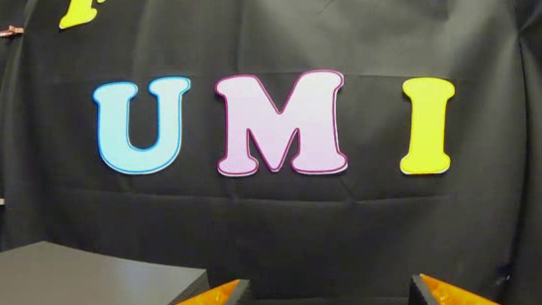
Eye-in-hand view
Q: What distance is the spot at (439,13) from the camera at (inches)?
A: Looks like 32.8 in.
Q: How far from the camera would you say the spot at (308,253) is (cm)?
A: That's 86.2 cm.
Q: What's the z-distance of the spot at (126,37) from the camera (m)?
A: Roughly 0.937 m from the viewpoint.
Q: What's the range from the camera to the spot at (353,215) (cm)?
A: Around 84.9 cm.
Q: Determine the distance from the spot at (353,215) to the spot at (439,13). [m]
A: ~0.765 m
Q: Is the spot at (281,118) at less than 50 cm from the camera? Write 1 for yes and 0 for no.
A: 0
